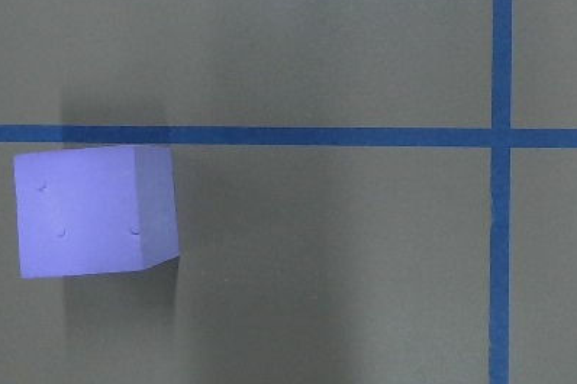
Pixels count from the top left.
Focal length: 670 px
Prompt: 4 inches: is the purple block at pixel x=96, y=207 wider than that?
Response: no

